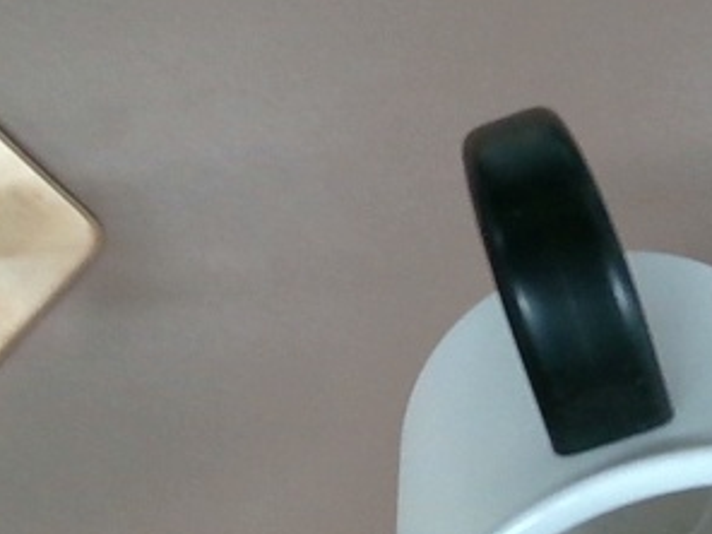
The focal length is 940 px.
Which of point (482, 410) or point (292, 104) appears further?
point (292, 104)

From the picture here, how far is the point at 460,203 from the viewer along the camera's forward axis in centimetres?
45.2

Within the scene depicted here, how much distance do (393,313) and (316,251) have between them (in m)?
0.048

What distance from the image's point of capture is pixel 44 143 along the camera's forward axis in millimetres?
469

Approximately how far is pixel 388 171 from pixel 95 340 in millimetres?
166

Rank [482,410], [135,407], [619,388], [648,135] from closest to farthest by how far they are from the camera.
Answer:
[619,388], [482,410], [648,135], [135,407]

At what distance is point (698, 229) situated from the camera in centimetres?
44.1

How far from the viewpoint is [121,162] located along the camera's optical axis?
0.466 meters

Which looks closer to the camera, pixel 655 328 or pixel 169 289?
pixel 655 328

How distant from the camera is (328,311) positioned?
46.2cm

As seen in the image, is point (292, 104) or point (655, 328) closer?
point (655, 328)

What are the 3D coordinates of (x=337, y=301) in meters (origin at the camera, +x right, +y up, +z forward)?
(-0.008, -0.017, 0.461)

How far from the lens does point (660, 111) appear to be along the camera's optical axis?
0.440 m

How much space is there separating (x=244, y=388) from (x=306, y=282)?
0.201 ft

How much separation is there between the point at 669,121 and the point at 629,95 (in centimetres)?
2.4

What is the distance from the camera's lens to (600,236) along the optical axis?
11.3 centimetres

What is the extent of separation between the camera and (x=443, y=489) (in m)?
0.135

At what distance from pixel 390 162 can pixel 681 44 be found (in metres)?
0.151

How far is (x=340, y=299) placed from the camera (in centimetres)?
46.1

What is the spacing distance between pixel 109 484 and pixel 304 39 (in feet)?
0.786

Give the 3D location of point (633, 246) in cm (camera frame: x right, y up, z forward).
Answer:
(13.6, 1.0, 44.5)

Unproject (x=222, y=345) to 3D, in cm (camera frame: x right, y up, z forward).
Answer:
(-6.4, -3.9, 46.8)

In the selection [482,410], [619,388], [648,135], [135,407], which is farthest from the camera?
[135,407]
